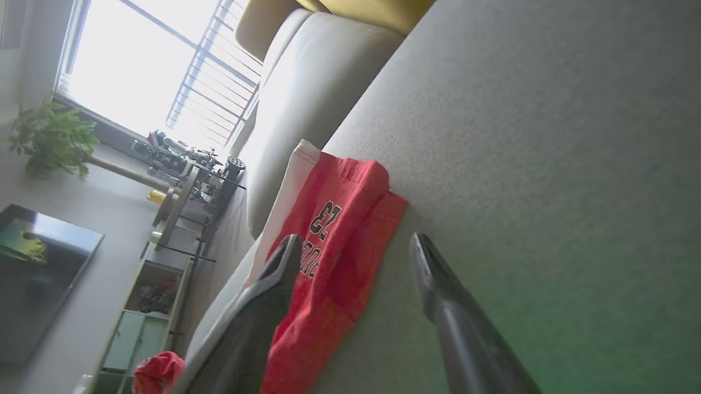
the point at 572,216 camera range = 11.2cm.
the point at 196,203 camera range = 295.0cm.
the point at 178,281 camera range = 237.0cm.
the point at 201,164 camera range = 260.7cm.
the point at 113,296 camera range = 215.1cm.
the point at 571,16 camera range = 15.0cm.
